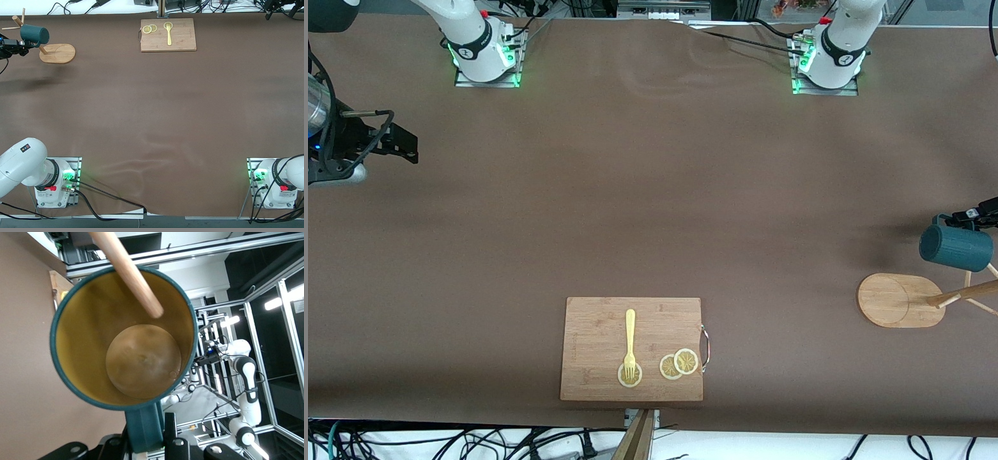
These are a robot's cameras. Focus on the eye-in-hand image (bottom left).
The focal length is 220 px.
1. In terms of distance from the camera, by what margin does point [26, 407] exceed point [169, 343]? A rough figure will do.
About 25 centimetres
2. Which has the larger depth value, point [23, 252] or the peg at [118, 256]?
Point [23, 252]
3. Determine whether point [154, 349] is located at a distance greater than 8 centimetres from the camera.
Yep
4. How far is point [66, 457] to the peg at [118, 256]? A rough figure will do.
About 10 centimetres
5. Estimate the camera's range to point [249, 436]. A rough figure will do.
About 117 centimetres
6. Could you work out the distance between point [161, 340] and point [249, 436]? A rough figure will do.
About 122 centimetres
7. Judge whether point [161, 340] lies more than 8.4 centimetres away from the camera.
Yep
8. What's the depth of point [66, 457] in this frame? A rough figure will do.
About 11 centimetres
